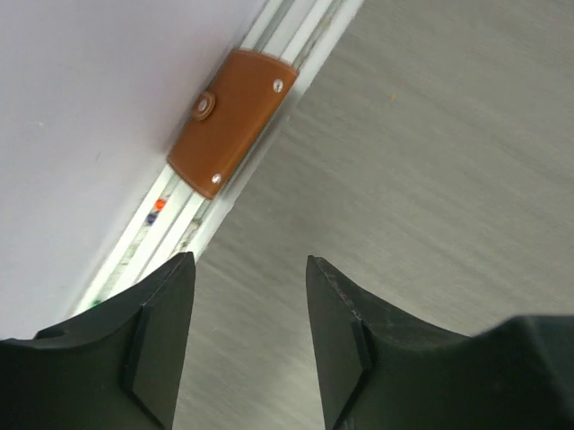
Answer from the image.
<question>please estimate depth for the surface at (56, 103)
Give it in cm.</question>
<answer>15.7</answer>
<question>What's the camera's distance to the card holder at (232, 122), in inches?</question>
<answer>10.4</answer>
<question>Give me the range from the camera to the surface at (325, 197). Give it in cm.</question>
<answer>26.7</answer>
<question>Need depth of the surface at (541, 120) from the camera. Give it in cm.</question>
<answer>26.2</answer>
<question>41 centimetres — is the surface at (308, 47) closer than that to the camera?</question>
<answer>Yes.</answer>
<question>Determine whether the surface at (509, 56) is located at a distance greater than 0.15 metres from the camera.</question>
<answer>Yes.</answer>
